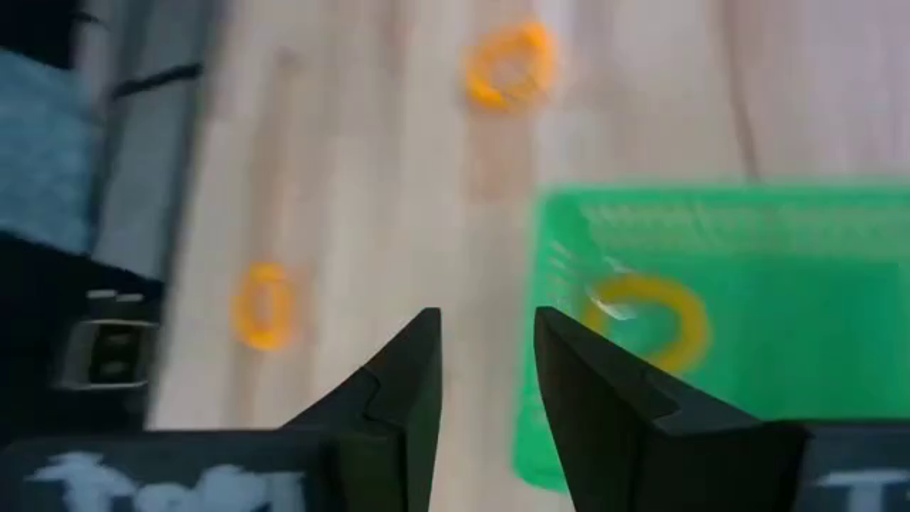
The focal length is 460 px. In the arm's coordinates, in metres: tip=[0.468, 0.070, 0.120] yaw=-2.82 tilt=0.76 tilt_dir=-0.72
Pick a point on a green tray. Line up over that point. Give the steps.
Green tray: at (788, 255)
Going straight down, the gripper lands at: (589, 356)
Error right in the picture ≈ 0.085 m
Error up in the picture ≈ 0.039 m
Picture right, in the arm's axes = (cos(yaw), sin(yaw)) = (cos(-2.82), sin(-2.82)) = (-0.949, -0.316)
Picture up, in the arm's axes = (-sin(yaw), cos(yaw)) = (0.316, -0.949)
Move = error right × picture right + error up × picture up = 0.085 × (-0.949, -0.316) + 0.039 × (0.316, -0.949) = (-0.068, -0.064) m
Goal = tip + move = (0.468, 0.070) + (-0.068, -0.064) = (0.400, 0.006) m
Length of the move = √((-0.068)² + (-0.064)²) = 0.093 m
Lined up before moving (within 0.02 m)? 0.093 ≥ 0.02, so no
